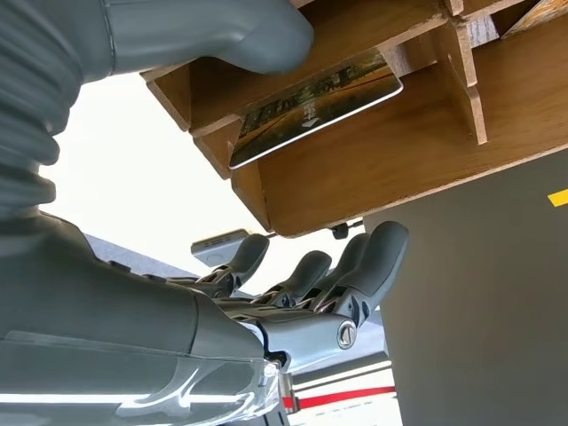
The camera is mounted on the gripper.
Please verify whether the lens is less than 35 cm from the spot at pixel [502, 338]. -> yes
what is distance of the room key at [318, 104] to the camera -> 10.7 cm
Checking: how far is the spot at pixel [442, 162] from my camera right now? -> 14.5 cm
